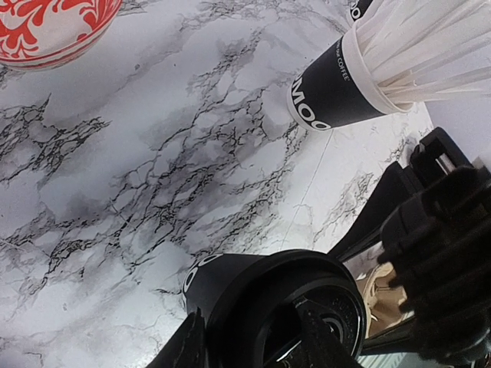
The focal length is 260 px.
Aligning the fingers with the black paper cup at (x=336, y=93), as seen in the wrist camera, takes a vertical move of 7.7 centimeters up.
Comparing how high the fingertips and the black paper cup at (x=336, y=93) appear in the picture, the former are lower.
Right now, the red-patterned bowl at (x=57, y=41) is 23.8 centimeters from the gripper tips.
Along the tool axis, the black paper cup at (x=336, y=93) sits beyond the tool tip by 14.9 centimeters.
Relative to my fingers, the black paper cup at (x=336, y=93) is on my right.
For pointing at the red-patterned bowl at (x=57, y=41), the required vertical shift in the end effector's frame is up.
